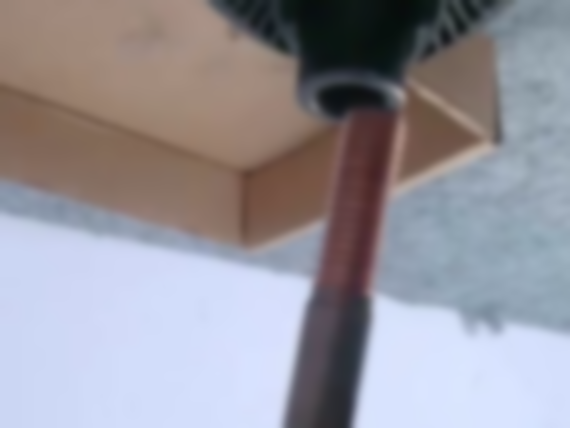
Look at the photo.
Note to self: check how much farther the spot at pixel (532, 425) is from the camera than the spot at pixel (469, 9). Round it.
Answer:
39cm
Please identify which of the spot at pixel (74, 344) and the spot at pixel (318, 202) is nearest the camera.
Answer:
the spot at pixel (318, 202)
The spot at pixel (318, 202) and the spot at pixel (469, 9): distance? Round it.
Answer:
17cm
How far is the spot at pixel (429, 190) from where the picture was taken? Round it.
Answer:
33cm
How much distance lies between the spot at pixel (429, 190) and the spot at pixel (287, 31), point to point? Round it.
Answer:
23cm
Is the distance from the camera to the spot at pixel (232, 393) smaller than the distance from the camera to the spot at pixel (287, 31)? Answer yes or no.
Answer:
no
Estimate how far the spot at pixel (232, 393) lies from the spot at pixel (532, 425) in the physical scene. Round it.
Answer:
24cm
